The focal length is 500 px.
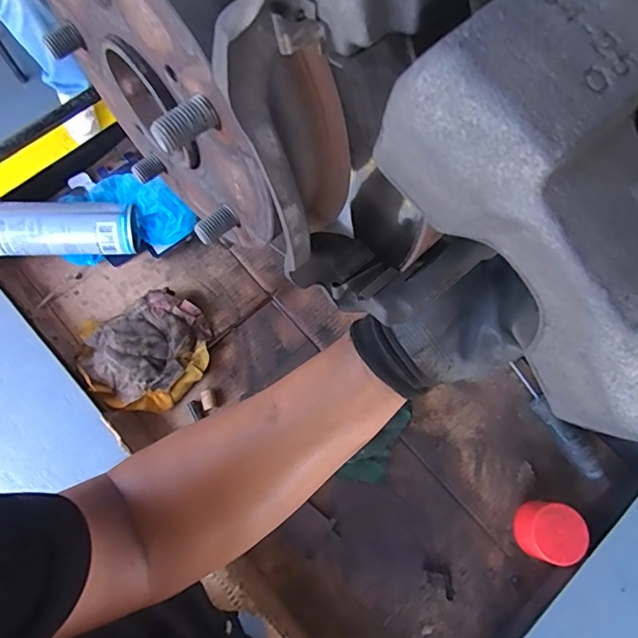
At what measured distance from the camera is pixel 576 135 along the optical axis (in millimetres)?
97

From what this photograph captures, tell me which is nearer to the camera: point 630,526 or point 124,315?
point 124,315

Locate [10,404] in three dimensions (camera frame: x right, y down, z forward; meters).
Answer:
(-0.856, 0.237, 1.398)

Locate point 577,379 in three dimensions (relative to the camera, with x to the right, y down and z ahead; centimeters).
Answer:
(6.2, 1.5, 12.0)

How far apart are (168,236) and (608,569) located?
4.798 ft

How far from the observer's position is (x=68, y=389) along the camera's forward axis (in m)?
1.43

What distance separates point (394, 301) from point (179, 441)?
20.0 cm

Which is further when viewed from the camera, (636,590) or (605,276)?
(636,590)

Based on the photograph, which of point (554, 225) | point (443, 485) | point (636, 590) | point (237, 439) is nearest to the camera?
point (554, 225)

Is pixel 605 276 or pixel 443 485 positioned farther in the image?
pixel 443 485

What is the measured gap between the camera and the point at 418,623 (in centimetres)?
56.5

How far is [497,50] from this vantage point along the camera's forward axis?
9.8 centimetres

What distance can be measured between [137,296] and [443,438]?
432 millimetres

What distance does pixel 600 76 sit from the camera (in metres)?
0.10

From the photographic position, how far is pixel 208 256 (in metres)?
0.68

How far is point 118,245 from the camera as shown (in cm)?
63.4

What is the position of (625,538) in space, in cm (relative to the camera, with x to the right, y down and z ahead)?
(85.0, 60.9, 139.8)

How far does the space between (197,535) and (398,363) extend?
0.17 metres

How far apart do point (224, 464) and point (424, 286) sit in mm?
189

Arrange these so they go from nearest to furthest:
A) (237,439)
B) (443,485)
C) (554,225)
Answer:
(554,225), (237,439), (443,485)

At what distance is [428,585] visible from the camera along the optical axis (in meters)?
0.58

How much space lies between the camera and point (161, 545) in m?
0.33

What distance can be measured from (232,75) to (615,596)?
1643 millimetres
